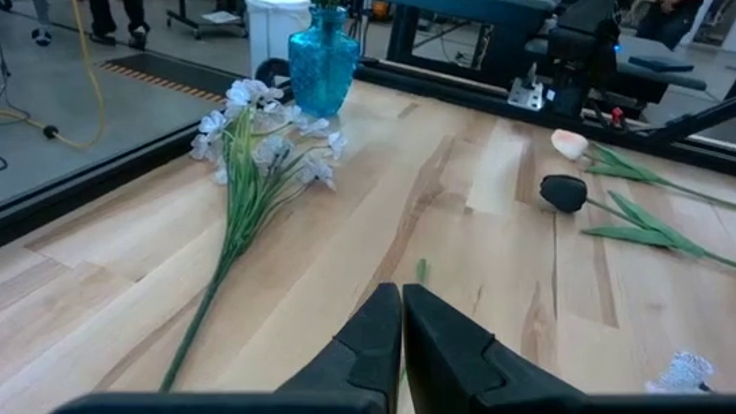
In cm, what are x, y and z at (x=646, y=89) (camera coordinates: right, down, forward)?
(58.7, -24.7, 93.2)

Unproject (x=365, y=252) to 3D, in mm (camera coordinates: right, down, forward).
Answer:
(-2, 36, 340)

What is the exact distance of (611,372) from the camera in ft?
0.888

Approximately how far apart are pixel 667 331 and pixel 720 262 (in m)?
0.156

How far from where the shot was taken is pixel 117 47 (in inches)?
141.74

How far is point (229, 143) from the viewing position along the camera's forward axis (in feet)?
1.317

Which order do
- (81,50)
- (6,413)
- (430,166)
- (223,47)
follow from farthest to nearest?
(223,47), (81,50), (430,166), (6,413)

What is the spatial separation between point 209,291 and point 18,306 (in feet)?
0.344

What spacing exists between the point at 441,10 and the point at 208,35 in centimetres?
397.6

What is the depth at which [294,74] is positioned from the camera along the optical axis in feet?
1.828

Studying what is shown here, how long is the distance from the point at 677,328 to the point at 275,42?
320.5cm

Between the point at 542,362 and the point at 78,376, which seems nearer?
the point at 78,376

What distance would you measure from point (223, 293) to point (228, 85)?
10.593 ft

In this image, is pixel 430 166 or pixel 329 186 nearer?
pixel 329 186

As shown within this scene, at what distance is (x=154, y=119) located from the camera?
2534 mm

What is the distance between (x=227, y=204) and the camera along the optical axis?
14.45 inches

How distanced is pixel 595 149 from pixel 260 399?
67.6 cm

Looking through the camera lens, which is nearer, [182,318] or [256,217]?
[182,318]

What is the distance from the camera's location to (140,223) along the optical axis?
327 mm

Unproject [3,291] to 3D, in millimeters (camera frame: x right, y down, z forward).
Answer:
(-215, 50, 250)

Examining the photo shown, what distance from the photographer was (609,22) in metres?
0.595

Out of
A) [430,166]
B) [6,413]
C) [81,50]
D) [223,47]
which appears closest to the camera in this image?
[6,413]

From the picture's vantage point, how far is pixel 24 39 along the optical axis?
11.121 feet
